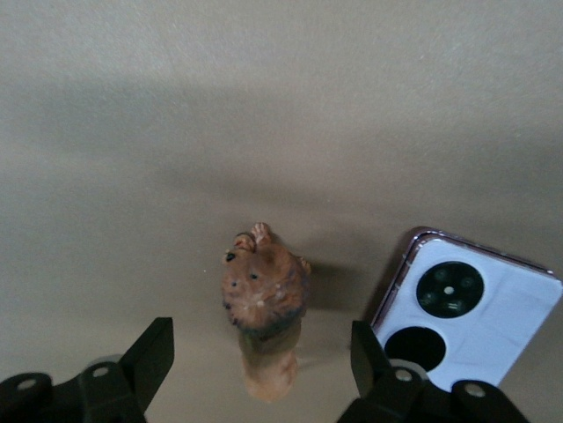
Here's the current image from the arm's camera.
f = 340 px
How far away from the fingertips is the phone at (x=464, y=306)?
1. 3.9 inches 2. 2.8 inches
1
